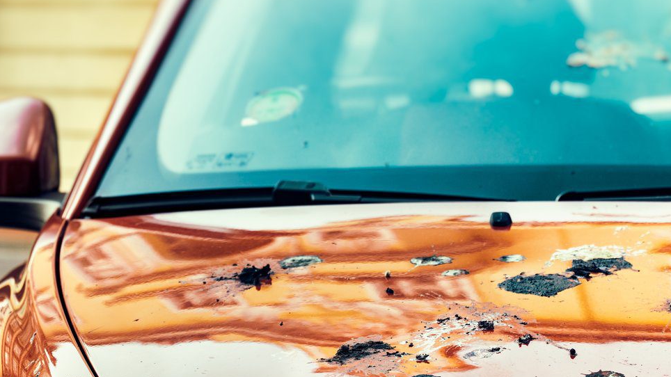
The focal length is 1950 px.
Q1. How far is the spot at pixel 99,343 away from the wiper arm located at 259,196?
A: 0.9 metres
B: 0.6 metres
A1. B

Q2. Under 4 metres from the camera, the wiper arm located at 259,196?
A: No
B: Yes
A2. B

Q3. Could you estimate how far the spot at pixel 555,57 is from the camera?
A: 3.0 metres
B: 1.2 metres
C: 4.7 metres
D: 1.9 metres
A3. A

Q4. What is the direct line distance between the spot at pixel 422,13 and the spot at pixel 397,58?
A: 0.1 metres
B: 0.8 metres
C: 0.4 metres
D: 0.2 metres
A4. A

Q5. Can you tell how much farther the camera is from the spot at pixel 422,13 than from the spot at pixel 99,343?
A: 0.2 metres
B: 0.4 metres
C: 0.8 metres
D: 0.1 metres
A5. C

